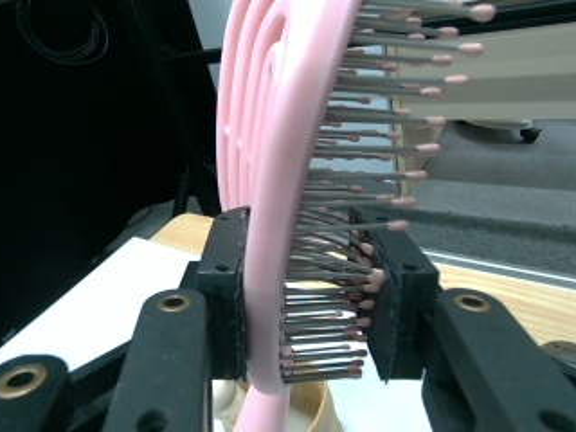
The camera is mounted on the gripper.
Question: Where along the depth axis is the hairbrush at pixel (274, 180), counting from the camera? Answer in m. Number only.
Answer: 0.061

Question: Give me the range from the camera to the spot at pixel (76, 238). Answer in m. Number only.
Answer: 1.379

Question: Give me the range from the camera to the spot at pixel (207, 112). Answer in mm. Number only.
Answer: 1491

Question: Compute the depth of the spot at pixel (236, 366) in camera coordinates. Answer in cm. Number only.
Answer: 7.6

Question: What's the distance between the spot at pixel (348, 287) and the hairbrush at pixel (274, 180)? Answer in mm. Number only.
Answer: 34

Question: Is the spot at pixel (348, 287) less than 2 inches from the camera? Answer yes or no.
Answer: no

